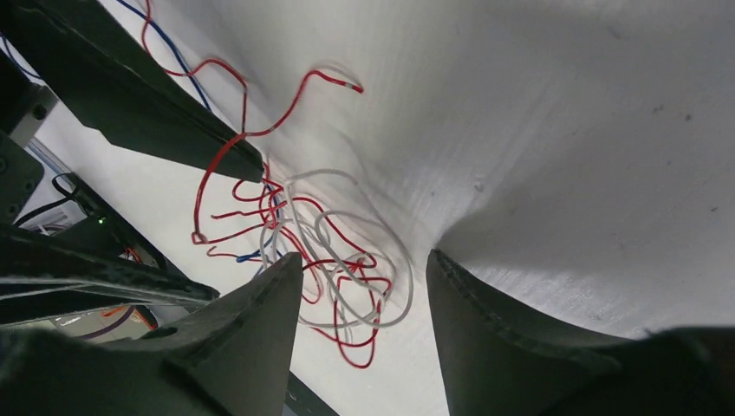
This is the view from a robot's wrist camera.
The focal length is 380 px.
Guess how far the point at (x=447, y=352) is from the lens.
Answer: 10.7 cm.
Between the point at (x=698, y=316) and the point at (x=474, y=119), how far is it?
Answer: Best guess: 8.3 cm.
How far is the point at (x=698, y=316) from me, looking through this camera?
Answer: Roughly 10.3 cm.
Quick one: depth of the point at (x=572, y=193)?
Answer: Depth: 10.5 cm.
